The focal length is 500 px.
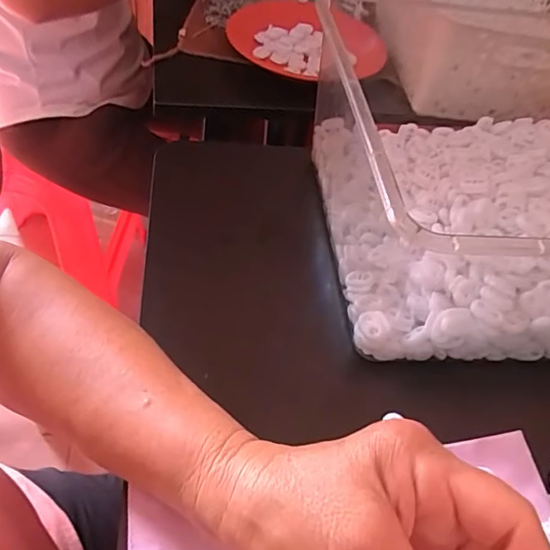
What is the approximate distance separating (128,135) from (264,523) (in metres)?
0.733

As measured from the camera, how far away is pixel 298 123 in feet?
2.788

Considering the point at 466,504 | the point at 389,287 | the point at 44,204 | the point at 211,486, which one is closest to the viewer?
the point at 466,504

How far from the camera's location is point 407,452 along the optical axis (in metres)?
0.190

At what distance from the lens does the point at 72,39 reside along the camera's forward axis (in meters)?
0.720

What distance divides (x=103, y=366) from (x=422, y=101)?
479mm

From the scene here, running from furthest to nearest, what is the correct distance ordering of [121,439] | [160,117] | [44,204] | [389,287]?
[44,204], [160,117], [389,287], [121,439]

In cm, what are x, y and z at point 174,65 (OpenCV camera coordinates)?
(-12.5, -25.8, 61.9)

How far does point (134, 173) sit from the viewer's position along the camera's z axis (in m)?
0.809

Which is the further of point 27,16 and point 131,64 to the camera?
point 131,64

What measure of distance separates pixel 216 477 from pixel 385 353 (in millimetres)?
174

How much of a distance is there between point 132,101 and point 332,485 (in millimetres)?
783

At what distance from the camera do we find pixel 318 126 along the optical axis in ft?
1.568

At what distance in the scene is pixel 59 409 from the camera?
0.256m

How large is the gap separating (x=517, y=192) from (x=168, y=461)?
0.337 meters

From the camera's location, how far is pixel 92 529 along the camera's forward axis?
0.405 metres

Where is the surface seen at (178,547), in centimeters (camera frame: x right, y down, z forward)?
(-5.0, 13.9, 24.7)

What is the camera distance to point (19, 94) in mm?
742

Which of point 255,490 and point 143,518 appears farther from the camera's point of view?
point 143,518

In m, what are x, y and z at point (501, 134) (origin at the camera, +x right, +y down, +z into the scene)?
(0.222, -0.138, 0.507)

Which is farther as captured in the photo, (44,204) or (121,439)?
(44,204)

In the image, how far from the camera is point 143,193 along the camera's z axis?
0.827 m

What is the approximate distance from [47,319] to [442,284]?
0.259 meters
